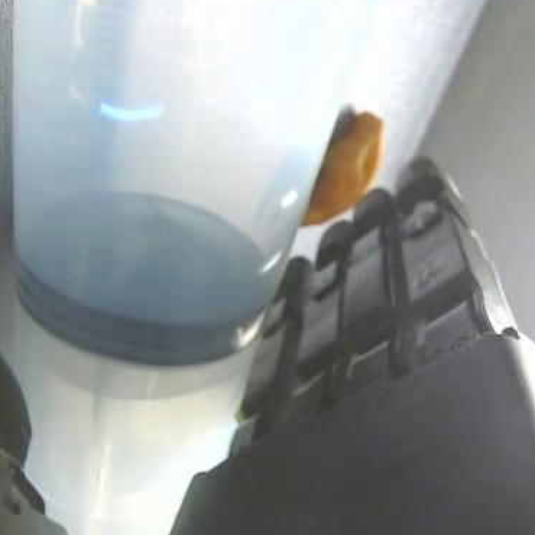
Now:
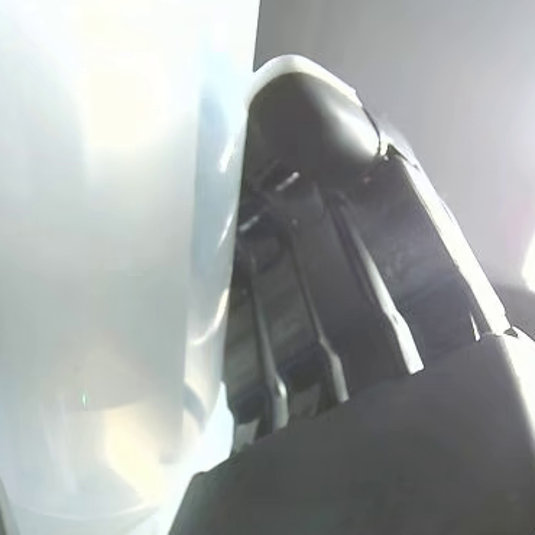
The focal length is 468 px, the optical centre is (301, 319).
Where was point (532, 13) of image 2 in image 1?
out of view
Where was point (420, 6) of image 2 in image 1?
out of view
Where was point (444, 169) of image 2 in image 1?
[529, 321]
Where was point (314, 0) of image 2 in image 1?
[440, 155]
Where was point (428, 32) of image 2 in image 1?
out of view
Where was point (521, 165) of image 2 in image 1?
out of view
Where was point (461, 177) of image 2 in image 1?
out of view
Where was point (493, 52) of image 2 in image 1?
out of view
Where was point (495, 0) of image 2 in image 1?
out of view
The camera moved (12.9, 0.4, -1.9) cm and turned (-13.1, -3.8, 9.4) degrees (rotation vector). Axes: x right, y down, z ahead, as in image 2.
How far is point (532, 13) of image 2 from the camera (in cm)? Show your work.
In image 1: out of view, so can't triangulate
Depth by eye ≈ 41.8 cm
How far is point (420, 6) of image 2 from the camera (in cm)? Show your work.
In image 1: out of view, so can't triangulate
Depth by eye ≈ 44.1 cm
